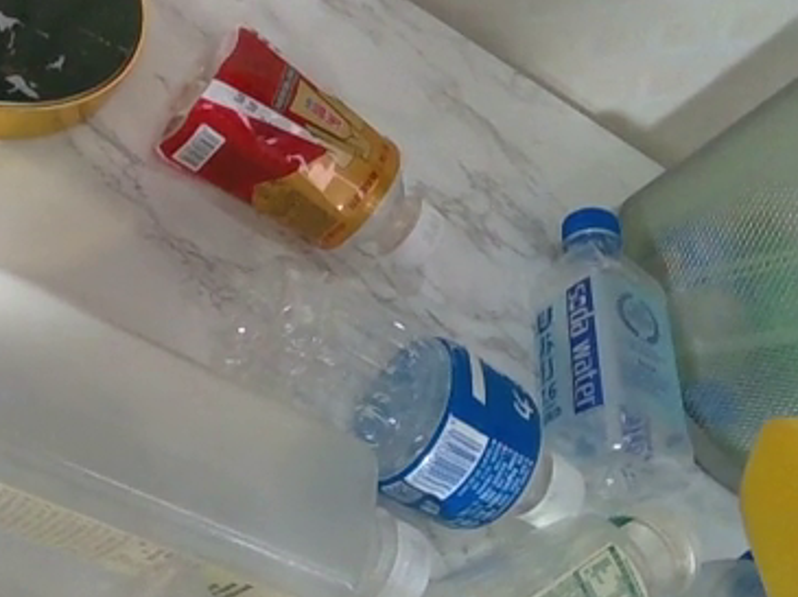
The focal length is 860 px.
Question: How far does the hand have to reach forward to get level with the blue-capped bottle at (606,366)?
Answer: about 9.5in

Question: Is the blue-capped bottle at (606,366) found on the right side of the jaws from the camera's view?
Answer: yes

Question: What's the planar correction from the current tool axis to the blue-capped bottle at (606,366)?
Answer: 5.3in to the right, then 7.7in down

